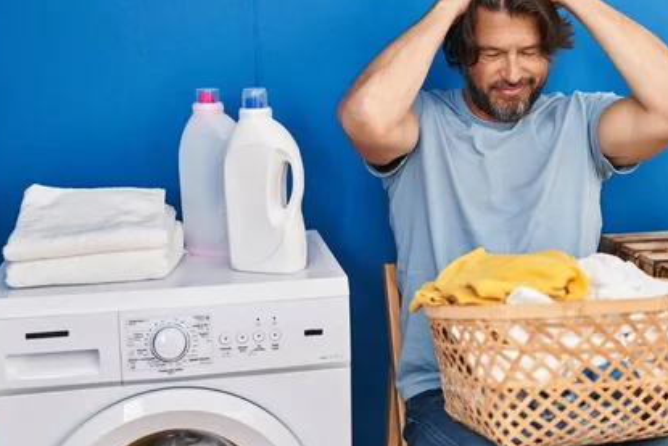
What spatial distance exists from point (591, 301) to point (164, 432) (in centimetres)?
85

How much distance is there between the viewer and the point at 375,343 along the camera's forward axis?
87.7 inches

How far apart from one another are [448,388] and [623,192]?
92cm

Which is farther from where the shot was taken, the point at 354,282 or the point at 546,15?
the point at 354,282

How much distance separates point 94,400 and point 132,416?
0.07 m

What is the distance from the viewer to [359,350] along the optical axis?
87.5 inches

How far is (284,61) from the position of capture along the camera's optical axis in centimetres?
207

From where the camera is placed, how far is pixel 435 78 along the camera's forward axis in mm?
2129

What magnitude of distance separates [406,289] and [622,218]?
686 millimetres

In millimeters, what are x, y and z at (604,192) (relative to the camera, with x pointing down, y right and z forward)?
(-74, 651, 2233)

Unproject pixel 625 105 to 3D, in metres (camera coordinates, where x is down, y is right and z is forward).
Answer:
(-0.23, 0.57, 1.80)

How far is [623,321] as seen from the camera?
1.34 meters

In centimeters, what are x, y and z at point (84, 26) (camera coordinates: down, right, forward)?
(-42, -53, 201)

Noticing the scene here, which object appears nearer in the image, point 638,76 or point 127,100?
point 638,76

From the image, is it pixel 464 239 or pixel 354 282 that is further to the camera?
pixel 354 282

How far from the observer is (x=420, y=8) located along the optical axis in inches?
82.7

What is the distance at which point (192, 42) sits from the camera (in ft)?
6.71

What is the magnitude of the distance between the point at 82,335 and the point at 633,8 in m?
1.43

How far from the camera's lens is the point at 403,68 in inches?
68.1

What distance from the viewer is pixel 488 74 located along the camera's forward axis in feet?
5.96

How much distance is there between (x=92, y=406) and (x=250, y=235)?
398mm
